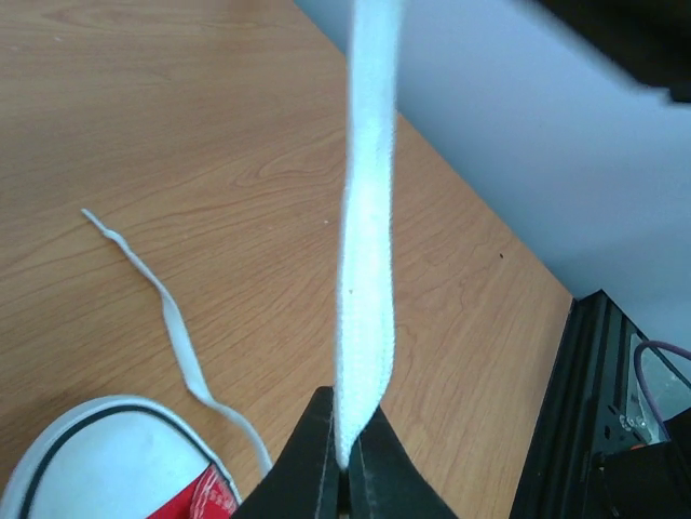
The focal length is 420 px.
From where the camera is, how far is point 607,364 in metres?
0.486

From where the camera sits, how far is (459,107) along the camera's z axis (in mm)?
590

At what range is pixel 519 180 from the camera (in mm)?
581

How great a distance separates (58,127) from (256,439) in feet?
0.783

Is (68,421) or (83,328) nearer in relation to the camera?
(68,421)

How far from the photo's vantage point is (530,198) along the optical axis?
0.583m

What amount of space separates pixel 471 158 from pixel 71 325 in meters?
0.540

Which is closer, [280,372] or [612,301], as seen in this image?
[280,372]

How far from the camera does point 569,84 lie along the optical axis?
510 mm

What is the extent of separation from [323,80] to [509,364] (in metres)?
0.381

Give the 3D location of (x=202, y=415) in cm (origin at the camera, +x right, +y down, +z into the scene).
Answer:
(-7.4, 8.2, 22.5)

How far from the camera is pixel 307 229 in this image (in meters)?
0.349

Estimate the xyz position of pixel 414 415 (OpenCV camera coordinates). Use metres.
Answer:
(0.052, 0.109, 0.300)

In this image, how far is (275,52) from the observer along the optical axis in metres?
0.488

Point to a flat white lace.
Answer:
[365, 270]

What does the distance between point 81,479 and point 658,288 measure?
2.103 feet

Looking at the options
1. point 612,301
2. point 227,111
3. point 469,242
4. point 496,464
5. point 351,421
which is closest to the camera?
point 351,421

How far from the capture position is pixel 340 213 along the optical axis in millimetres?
378
